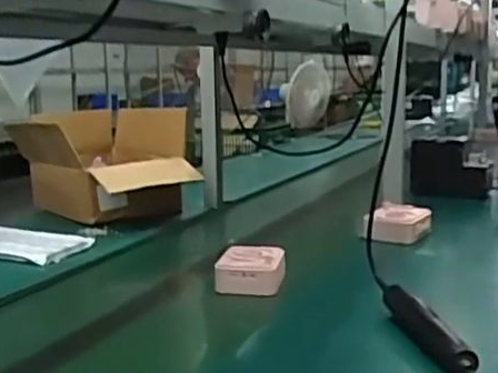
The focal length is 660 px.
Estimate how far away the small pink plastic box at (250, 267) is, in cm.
106.6
